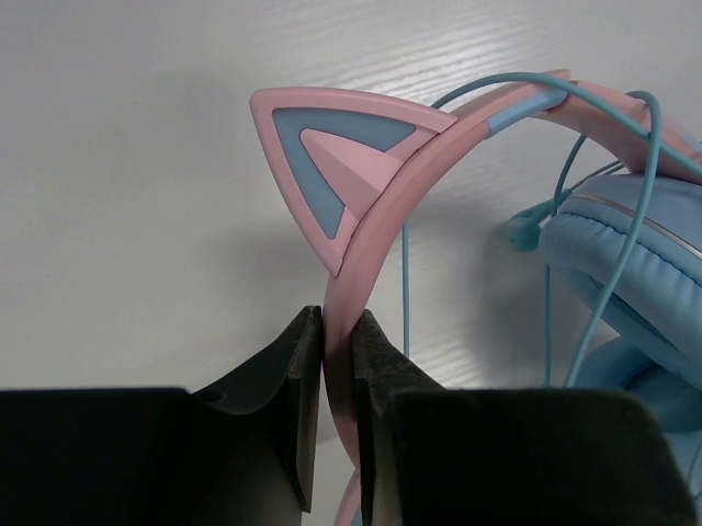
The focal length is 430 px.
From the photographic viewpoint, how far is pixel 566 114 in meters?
0.118

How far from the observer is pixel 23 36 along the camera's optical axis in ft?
0.611

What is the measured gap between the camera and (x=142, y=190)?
0.197 m

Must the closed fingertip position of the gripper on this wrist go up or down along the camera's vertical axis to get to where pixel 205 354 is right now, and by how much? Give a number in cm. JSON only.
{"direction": "down", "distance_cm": 2.5}

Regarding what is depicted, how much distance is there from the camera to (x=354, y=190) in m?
0.114

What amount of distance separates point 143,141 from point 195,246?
53 millimetres

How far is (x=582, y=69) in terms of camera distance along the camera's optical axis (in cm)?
21.1

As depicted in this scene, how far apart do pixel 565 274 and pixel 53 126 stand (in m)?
0.222

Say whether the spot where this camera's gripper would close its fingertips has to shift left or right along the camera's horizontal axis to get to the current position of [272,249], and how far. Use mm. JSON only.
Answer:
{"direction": "left", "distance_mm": 33}

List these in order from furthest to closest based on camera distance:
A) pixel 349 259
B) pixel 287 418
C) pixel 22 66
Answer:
pixel 22 66 > pixel 349 259 > pixel 287 418

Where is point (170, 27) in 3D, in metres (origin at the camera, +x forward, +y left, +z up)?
(0.191, 0.083, 0.109)

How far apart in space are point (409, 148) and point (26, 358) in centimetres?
20.4

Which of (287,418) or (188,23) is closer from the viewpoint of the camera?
(287,418)

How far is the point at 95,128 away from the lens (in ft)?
0.632

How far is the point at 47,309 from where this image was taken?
0.198 metres

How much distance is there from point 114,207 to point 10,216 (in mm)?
46

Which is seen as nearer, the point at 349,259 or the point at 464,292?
the point at 349,259

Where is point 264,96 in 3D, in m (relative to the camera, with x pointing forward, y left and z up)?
(0.107, 0.022, 0.043)

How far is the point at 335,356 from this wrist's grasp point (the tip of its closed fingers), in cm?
2.5

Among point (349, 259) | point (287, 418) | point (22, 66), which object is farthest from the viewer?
point (22, 66)

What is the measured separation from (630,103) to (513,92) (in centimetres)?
3.4

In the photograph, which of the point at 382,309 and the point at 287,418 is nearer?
the point at 287,418

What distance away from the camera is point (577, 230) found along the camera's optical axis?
130 mm

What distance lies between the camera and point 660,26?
21.2 centimetres

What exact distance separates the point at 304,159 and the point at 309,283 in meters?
0.104

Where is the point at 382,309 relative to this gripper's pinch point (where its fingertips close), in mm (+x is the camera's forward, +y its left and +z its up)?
(64, -20, -4)

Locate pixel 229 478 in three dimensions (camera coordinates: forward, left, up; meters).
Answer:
(0.053, 0.016, -0.026)
